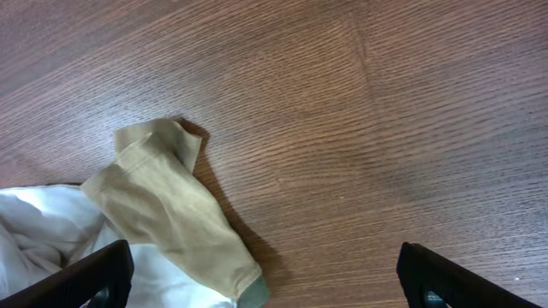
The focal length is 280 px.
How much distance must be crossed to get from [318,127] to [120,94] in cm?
15.4

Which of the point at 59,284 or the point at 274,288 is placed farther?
the point at 274,288

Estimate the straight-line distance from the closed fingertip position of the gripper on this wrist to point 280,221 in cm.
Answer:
11.0

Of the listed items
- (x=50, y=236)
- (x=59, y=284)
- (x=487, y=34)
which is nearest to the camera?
(x=59, y=284)

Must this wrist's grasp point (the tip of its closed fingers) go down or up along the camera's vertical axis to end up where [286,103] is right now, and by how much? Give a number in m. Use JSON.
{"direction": "up", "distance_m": 0.069}

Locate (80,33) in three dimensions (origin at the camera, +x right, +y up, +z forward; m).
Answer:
(-0.148, 0.093, 0.213)

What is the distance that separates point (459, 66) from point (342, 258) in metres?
0.145

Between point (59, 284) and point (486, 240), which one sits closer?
point (59, 284)

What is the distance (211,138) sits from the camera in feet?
0.670

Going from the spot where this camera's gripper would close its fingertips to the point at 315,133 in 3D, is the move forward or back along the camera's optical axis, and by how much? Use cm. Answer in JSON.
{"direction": "forward", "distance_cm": 9.3}

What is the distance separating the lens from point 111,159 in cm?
22.6

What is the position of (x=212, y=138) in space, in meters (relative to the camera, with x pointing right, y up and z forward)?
(-0.043, 0.011, 0.204)

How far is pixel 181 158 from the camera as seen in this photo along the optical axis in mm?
209

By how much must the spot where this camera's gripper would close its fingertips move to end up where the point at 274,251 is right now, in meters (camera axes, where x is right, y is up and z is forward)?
(0.002, -0.039, 0.114)

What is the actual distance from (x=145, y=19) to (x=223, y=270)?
0.189 metres

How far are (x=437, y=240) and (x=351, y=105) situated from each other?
10.6 cm

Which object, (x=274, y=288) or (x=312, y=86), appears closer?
(x=312, y=86)

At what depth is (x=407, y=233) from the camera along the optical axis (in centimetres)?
18.6

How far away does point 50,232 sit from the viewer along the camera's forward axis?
249mm

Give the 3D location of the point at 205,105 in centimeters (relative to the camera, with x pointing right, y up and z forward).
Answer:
(-4.7, 3.5, 20.1)

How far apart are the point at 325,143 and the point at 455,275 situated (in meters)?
0.124

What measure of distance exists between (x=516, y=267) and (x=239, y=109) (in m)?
0.208

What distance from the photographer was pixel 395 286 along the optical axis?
0.636 ft

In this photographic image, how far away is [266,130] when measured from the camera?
19.4 cm

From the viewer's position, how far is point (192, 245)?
0.648ft

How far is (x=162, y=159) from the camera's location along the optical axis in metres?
0.200

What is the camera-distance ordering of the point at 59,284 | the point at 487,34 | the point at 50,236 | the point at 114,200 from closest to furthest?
the point at 59,284 < the point at 487,34 < the point at 114,200 < the point at 50,236
